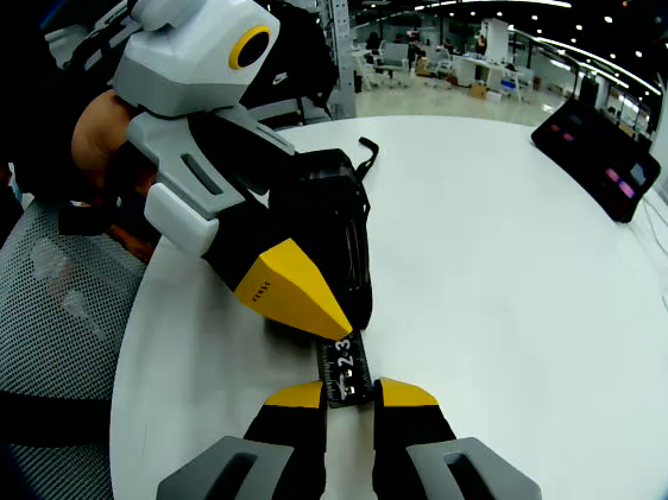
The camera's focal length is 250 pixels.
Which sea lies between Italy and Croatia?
The Adriatic Sea lies between Italy and Croatia.

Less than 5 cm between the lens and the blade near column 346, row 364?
no

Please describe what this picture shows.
Over a white table in an office, a gripper with yellow-tipped jaws holds the end of a black ruled strip with white numbers, while another grey, black and yellow gripper reaches in from the left.

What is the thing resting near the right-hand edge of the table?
It is a dark, flat, rectangular device with a few glowing pink and purple patches on it.

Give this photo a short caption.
Two grippers at a white table

